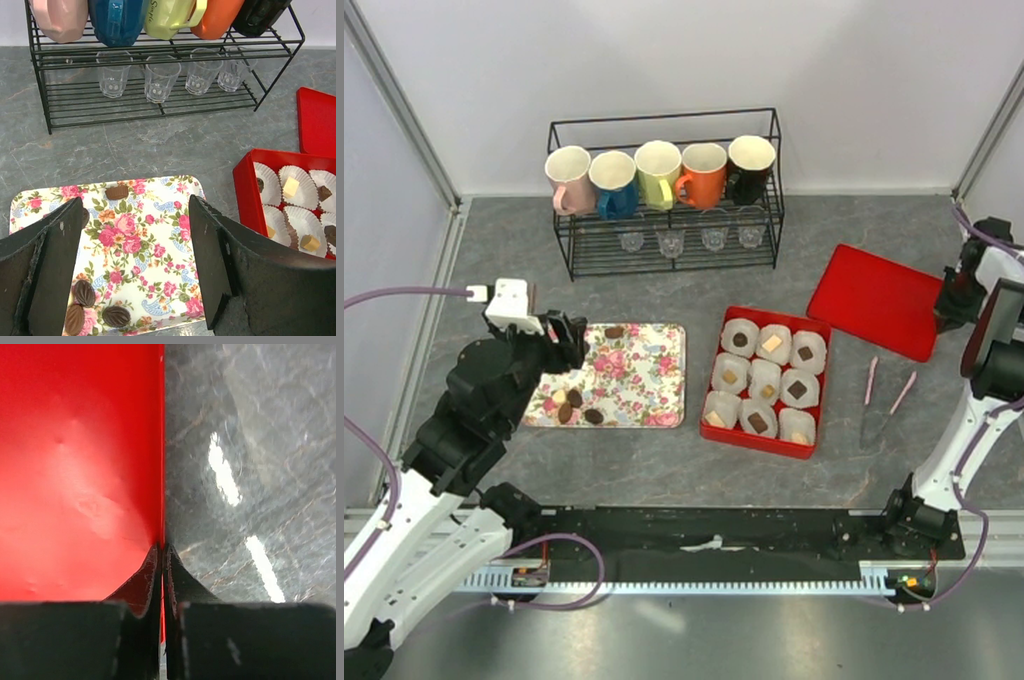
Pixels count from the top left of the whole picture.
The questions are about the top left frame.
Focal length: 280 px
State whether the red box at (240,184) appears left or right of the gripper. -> right
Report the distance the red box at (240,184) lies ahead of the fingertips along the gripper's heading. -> 7.5 inches
